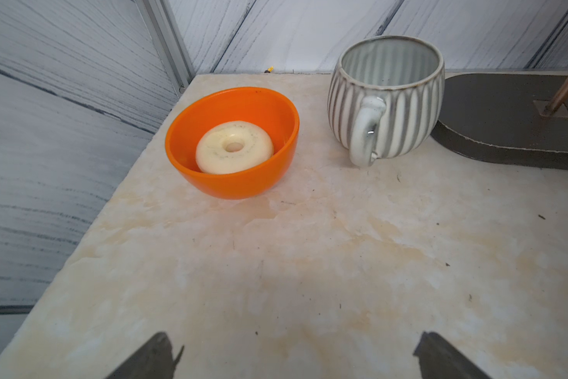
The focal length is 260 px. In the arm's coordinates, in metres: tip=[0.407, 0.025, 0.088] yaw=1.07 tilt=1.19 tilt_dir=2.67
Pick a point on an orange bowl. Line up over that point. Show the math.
Orange bowl: pixel (237, 185)
Going straight down, the gripper lands at: (298, 377)
Gap right in the image ≈ -0.042 m
Gap up in the image ≈ 0.109 m
Image right, in the arm's axes = (cos(yaw), sin(yaw)) = (cos(1.07), sin(1.07)) = (0.480, 0.877)
Image up, in the arm's axes = (-sin(yaw), cos(yaw)) = (-0.877, 0.480)
Move = gap right × image right + gap up × image up = -0.042 × (0.480, 0.877) + 0.109 × (-0.877, 0.480) = (-0.116, 0.015) m
Target = tip + move = (0.407, 0.025) + (-0.116, 0.015) = (0.291, 0.040) m
Distance to move = √((-0.116)² + 0.015²) = 0.117 m
Lined up before the move (within 0.02 m)? 0.117 ≥ 0.02, so no
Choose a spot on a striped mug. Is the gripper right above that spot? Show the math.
Striped mug: pixel (386, 96)
Going straight down, the gripper lands at: (298, 377)
Gap right in the image ≈ 0.074 m
Gap up in the image ≈ 0.152 m
Image right, in the arm's axes = (cos(yaw), sin(yaw)) = (cos(1.07), sin(1.07)) = (0.480, 0.877)
Image up, in the arm's axes = (-sin(yaw), cos(yaw)) = (-0.877, 0.480)
Move = gap right × image right + gap up × image up = 0.074 × (0.480, 0.877) + 0.152 × (-0.877, 0.480) = (-0.098, 0.138) m
Target = tip + move = (0.407, 0.025) + (-0.098, 0.138) = (0.309, 0.163) m
Distance to move = √((-0.098)² + 0.138²) = 0.169 m
Lined up (within 0.02 m)? 0.169 ≥ 0.02, so no
